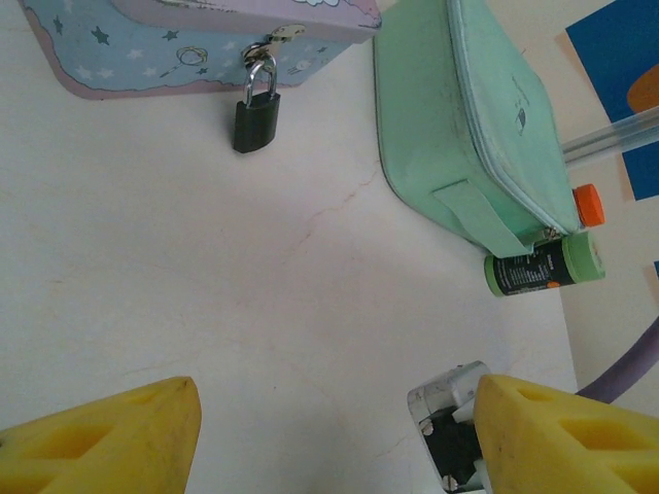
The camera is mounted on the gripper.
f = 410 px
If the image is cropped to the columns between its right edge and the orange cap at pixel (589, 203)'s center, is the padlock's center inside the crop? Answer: no
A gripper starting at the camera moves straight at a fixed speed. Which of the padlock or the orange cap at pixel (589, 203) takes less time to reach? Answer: the padlock
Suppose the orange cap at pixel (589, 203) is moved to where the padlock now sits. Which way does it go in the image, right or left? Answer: left
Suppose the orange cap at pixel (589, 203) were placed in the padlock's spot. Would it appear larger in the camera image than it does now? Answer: yes
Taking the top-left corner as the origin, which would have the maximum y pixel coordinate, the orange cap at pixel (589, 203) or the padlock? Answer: the orange cap
